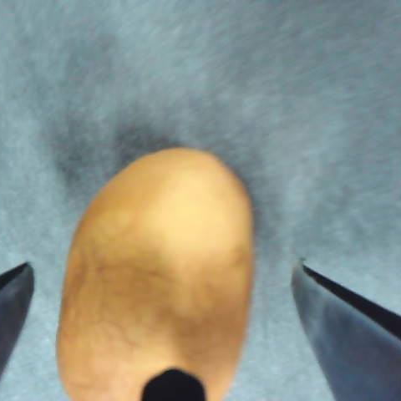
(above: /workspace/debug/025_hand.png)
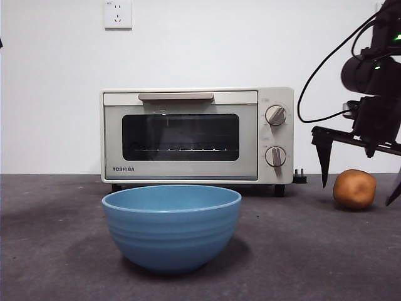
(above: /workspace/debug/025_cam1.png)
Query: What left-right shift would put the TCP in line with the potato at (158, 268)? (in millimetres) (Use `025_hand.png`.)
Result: Approximately 4 mm to the left.
